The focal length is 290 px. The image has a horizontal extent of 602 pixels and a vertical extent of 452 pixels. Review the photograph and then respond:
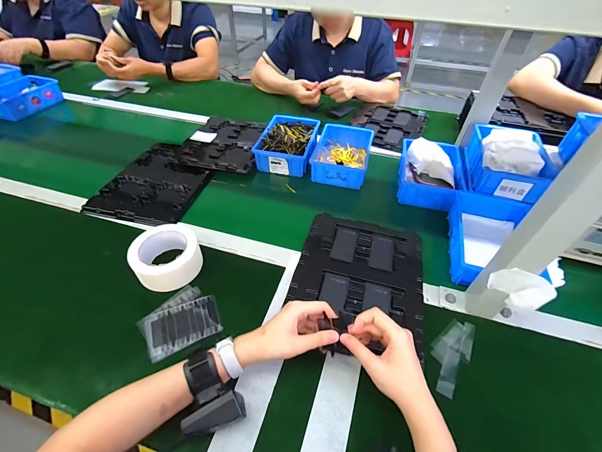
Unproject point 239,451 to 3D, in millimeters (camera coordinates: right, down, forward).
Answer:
(-76, 277, 357)

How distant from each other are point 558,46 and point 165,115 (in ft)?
4.333

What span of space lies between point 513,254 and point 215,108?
37.80 inches

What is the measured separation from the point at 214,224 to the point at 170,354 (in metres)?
0.381

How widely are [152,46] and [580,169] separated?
1.469 m

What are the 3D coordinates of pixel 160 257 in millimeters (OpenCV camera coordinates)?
(-276, 62, 573)

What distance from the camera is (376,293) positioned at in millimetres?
504

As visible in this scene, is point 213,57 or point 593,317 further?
point 213,57

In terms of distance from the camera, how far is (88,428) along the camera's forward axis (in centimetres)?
31.0

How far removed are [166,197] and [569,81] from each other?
4.251 ft

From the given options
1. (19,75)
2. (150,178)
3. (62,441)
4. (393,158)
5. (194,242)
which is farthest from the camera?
(19,75)

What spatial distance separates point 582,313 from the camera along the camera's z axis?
57.4 cm

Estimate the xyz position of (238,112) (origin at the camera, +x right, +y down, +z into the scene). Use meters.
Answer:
(-0.216, -0.394, 1.009)

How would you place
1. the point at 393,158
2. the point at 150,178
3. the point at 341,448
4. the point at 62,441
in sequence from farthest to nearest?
the point at 393,158
the point at 150,178
the point at 341,448
the point at 62,441

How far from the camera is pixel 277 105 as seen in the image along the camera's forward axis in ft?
3.355

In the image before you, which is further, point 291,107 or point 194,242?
point 291,107

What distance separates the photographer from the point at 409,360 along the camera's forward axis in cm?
33.7

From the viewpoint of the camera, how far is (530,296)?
1.334 feet

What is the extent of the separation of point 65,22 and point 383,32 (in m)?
1.362

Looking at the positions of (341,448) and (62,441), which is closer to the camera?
(62,441)

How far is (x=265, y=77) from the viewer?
104.9 centimetres

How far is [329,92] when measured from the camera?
932mm

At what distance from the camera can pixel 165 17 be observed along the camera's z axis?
1.173 metres
